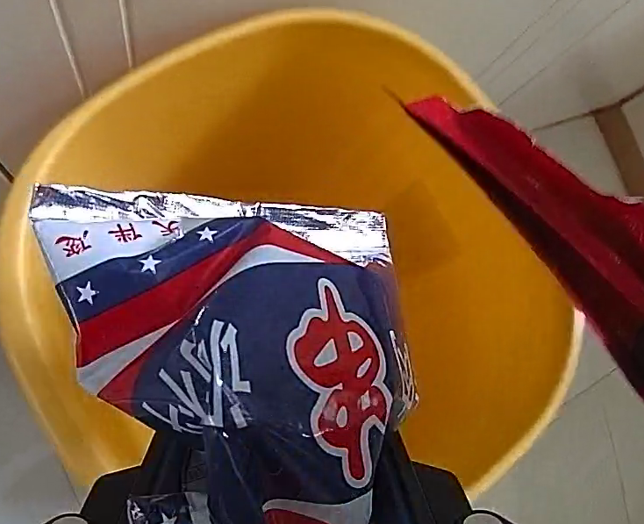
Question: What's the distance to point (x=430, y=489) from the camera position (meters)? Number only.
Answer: 0.085

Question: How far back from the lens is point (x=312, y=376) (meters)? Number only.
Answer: 0.080

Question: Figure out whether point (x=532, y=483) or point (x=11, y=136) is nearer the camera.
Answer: point (x=11, y=136)

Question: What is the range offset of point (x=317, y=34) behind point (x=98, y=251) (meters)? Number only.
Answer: 0.140

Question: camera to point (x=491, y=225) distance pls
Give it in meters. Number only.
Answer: 0.257

